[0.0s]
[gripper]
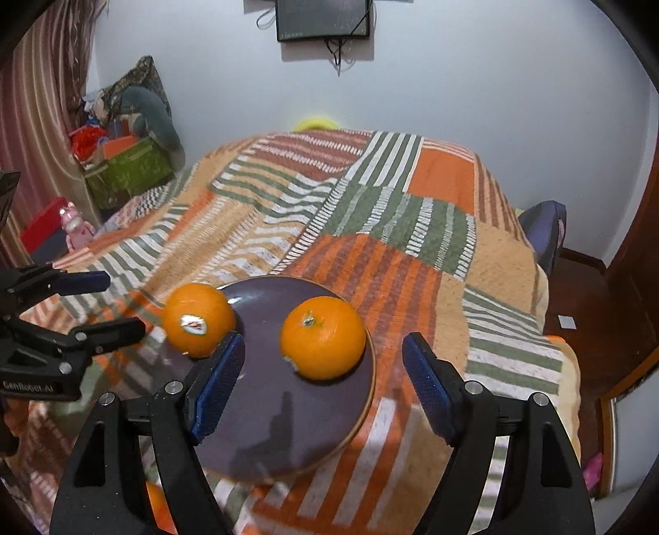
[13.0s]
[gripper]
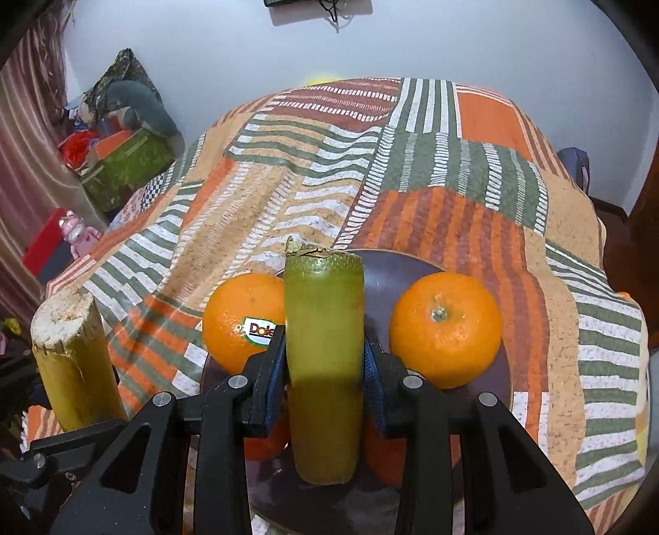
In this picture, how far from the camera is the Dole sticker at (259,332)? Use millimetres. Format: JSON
{"result_mm": 122}

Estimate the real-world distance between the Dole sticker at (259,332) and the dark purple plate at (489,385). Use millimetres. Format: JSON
{"result_mm": 130}

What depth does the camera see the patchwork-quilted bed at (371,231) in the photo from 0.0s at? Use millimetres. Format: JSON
{"result_mm": 295}

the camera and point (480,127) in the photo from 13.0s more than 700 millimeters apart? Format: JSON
{"result": false}

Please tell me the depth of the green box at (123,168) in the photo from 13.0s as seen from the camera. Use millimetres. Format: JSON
{"result_mm": 928}

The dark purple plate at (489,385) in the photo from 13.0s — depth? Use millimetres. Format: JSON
{"result_mm": 110}

